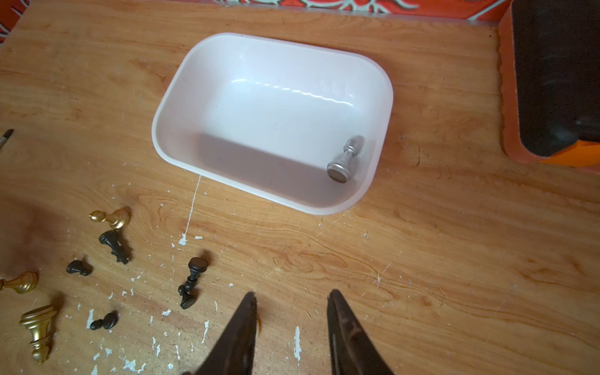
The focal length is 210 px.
> What advance is still needed to bring the fingertips level with the black pawn at x=76, y=267? Measure in cm. Round it.
13 cm
> What's the lateral misalignment of the black pawn at x=76, y=267 relative to the jaws? Measure in cm. Round it.
Left 28 cm
